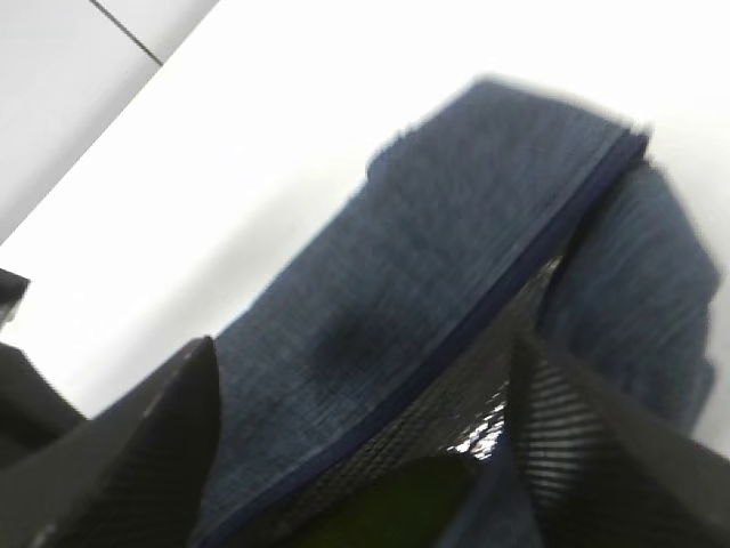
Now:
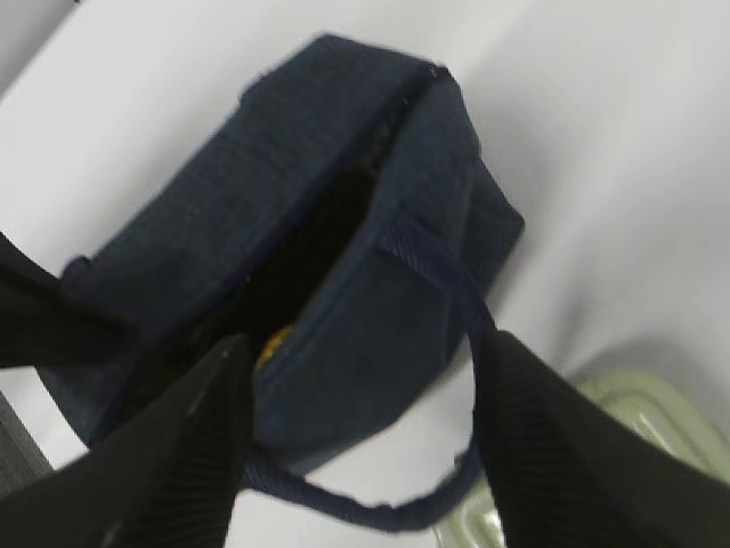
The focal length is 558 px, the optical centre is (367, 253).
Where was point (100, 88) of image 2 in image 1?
[172, 174]
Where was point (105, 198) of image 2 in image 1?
[161, 291]
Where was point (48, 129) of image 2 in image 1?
[113, 212]
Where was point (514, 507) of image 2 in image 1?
on the gripper
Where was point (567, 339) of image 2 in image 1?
out of view
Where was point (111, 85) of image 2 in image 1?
[183, 171]
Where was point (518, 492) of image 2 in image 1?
on the gripper
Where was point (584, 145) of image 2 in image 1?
out of view
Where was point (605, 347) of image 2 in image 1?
out of view
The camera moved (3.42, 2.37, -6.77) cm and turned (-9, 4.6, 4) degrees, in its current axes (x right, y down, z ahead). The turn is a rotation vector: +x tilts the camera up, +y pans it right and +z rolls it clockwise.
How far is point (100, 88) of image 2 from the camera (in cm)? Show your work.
In image 1: (172, 174)
Lens distortion: small
With the camera's turn undone = (172, 174) rotated by (9, -4.6, -4) degrees = (104, 94)
Disparity in y = 94 - 88 = 6 px, too small to triangulate
Depth ≈ 58.0 cm
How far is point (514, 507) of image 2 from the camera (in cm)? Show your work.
In image 1: it moves with the camera, so can't triangulate
Depth ≈ 9.7 cm
